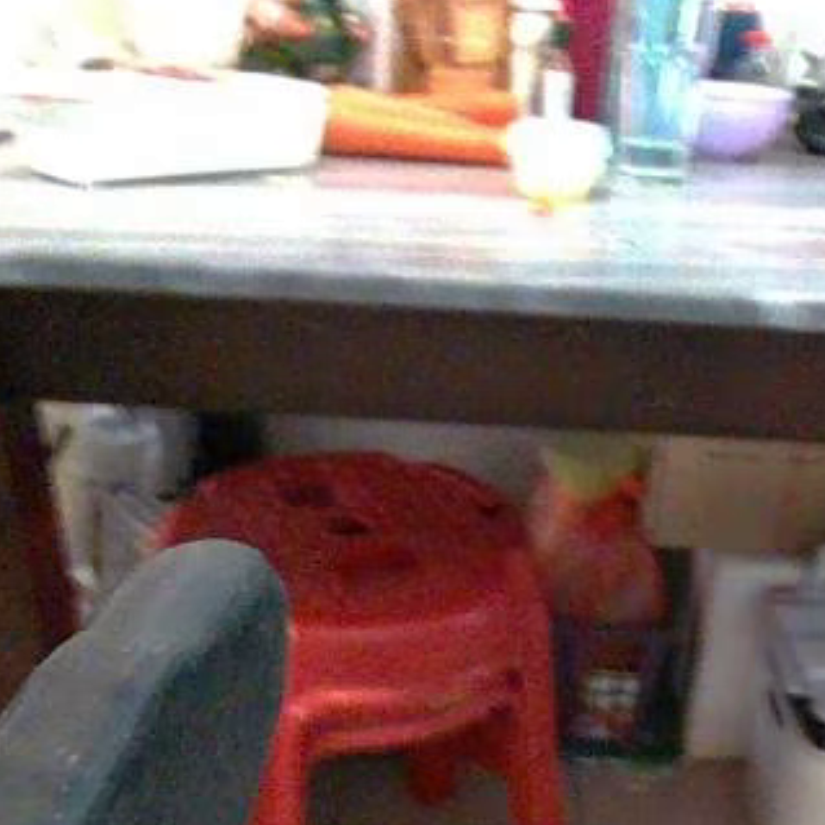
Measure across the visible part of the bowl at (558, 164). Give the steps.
True size ≈ 7.0 cm
Opposite edges: (510, 164), (606, 164)
Size in the image = 606 - 510 = 96 px
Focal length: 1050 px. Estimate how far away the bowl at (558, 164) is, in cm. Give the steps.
Distance from the camera = focal length × true size / size in the image = 1050 × 7.0 / 96 = 76.6 cm
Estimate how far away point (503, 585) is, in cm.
82.0
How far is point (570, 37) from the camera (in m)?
1.02
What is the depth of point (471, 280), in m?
0.55
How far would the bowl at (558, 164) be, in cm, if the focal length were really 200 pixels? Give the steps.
Distance from the camera = focal length × true size / size in the image = 200 × 7.0 / 96 = 14.6 cm
